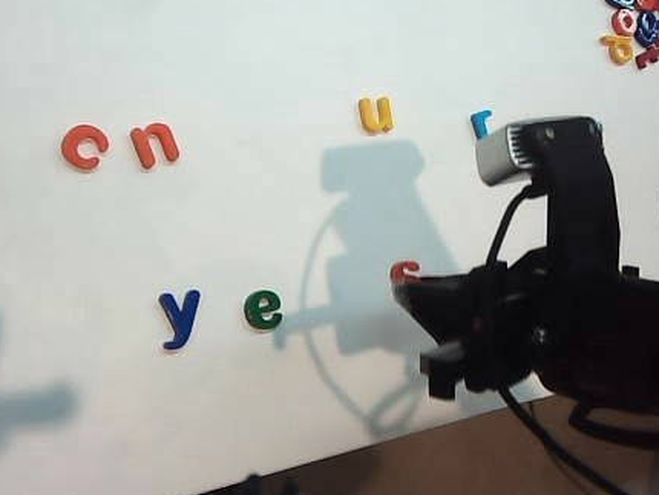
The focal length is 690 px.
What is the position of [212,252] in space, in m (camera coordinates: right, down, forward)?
(-0.070, 0.003, 0.415)

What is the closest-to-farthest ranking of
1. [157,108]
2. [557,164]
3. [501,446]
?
1. [557,164]
2. [157,108]
3. [501,446]

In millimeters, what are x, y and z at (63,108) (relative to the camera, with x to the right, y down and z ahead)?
(-147, -77, 385)

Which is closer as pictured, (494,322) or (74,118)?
(494,322)

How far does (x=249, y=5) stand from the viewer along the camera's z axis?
1.454 feet

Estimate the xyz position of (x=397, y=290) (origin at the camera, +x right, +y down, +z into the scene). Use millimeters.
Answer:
(39, 24, 394)

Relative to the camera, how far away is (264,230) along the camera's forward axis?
432 millimetres

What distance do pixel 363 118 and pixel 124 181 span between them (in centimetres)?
16.7

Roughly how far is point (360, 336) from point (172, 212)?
145 mm

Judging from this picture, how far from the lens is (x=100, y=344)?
381 millimetres

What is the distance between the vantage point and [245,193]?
429 millimetres

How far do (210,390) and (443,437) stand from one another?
3.472ft

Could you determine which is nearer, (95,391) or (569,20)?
(95,391)

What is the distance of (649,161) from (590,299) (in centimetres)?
36.0

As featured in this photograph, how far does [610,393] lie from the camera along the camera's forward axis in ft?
0.972

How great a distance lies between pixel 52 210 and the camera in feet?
1.237

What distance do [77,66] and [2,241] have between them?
105mm

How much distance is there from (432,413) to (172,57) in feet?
0.935

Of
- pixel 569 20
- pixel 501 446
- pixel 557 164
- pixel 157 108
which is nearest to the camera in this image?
pixel 557 164

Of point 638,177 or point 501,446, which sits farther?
point 501,446

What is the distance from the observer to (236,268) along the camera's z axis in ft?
1.381

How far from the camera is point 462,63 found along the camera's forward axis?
51.9cm

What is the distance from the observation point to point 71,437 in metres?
0.370
